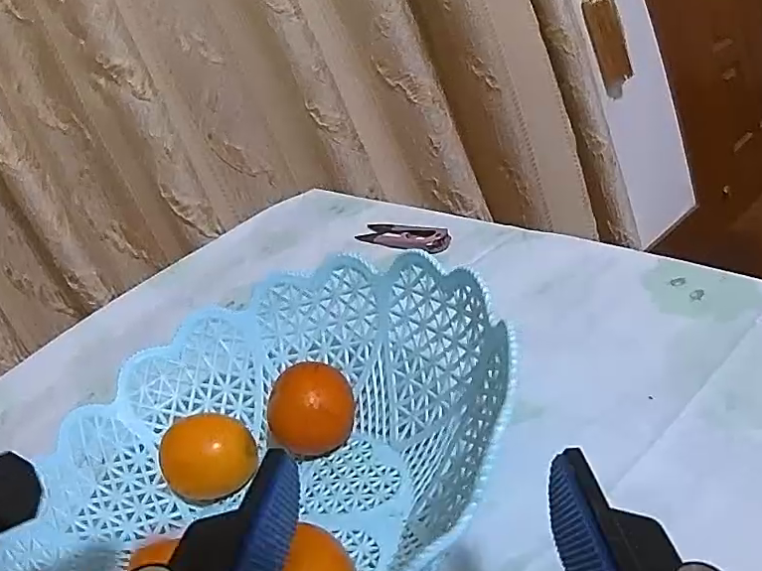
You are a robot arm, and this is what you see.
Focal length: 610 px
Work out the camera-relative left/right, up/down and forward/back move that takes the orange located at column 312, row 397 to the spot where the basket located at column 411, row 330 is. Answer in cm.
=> right by 3.9, up by 2.6 and forward by 1.3
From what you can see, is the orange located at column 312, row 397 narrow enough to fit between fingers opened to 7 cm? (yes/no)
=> yes
